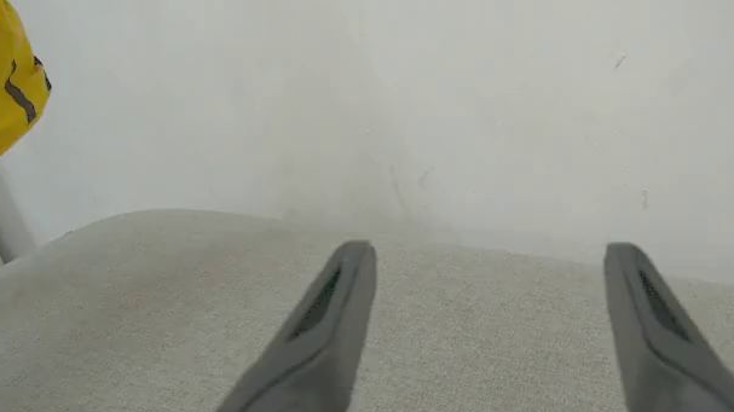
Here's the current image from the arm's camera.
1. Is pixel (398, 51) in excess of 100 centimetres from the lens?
Nope
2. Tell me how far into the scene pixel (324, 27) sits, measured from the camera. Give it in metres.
Around 0.617 metres.
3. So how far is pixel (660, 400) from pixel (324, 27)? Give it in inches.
Around 23.0 inches, point to point.
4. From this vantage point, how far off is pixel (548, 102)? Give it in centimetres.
Around 52.4 centimetres.
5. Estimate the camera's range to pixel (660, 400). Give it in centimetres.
About 7.5 centimetres.
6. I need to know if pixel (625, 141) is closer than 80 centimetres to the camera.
Yep
